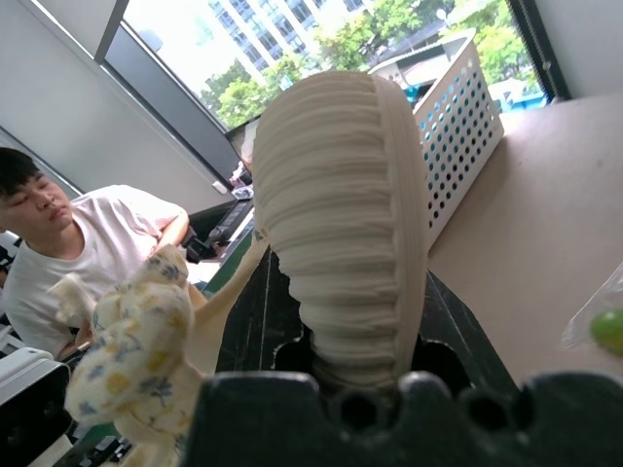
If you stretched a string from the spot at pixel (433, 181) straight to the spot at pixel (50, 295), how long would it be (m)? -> 1.146
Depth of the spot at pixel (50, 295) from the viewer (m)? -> 1.137
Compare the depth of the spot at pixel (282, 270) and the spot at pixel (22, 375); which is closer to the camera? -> spot at pixel (282, 270)
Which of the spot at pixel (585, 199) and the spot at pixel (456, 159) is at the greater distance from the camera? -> spot at pixel (456, 159)
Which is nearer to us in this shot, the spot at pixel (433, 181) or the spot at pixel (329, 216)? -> spot at pixel (329, 216)
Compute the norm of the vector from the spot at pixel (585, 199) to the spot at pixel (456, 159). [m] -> 0.178
